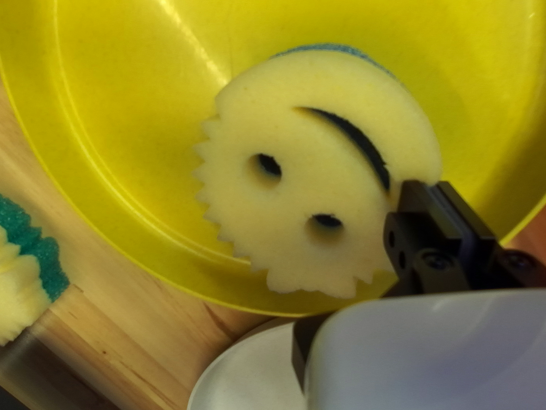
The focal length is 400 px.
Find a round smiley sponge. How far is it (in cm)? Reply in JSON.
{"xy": [320, 133], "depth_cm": 14.7}
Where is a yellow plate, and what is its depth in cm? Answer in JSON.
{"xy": [117, 67], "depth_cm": 19.7}
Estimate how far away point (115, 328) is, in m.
0.29
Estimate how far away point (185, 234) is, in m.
0.23
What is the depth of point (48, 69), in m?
0.20
